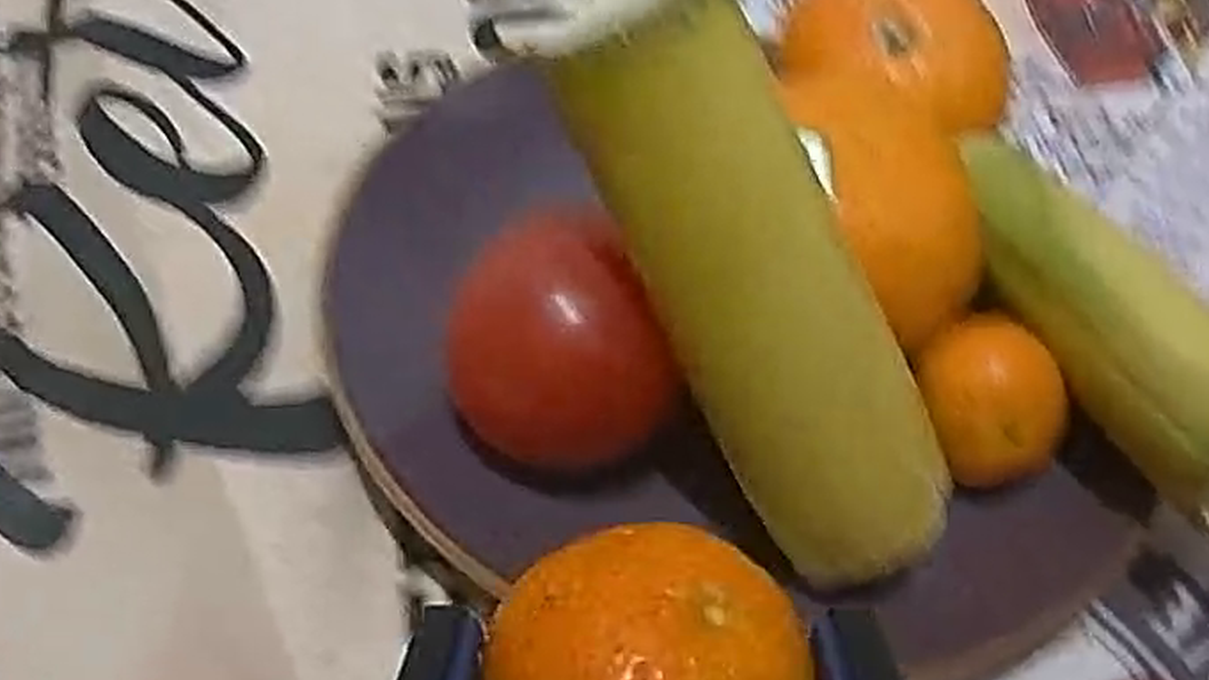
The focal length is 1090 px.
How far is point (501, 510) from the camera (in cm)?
20.1
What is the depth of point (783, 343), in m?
0.179
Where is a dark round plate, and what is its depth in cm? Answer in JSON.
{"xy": [402, 208], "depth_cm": 24.1}
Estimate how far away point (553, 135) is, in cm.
26.9
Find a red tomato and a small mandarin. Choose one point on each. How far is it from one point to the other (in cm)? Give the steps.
Red tomato: at (560, 338), depth: about 19.1 cm
Small mandarin: at (987, 395), depth: about 21.4 cm
Offset in the image plane: about 8.4 cm
Depth offset = 21.4 - 19.1 = 2.3 cm
Straight-line distance = sqrt(offset in the image plane^2 + depth offset^2) = sqrt(8.4^2 + 2.3^2) = 8.7 cm
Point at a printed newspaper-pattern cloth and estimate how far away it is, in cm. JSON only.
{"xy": [84, 279], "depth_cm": 23.6}
